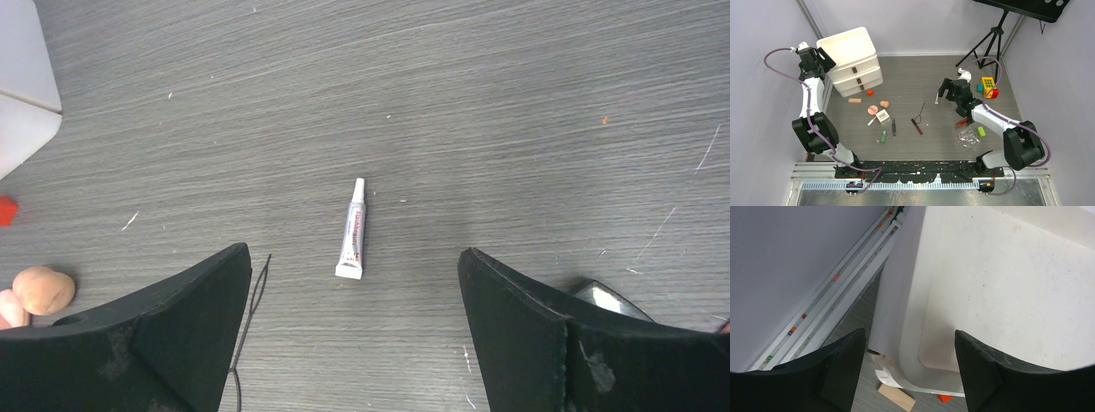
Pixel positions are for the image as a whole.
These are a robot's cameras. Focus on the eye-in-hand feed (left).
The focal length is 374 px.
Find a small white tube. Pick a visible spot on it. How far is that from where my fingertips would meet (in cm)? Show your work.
Where the fingertips would meet: pixel (353, 255), depth ≈ 14.9 cm
Small white tube: pixel (351, 229), depth ≈ 26.4 cm
Ahead = object depth − fingertip depth = 26.4 − 14.9 = 11.5 cm
Right of the fingertips ≈ -0.3 cm
Down from the fingertips ≈ -0.4 cm
Straight-line distance = √(ahead² + right² + down²) = √(11.5² + (-0.3)² + (-0.4)²) = 11.5 cm
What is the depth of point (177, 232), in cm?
32.2
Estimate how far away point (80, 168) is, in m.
0.372
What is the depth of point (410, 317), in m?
0.250
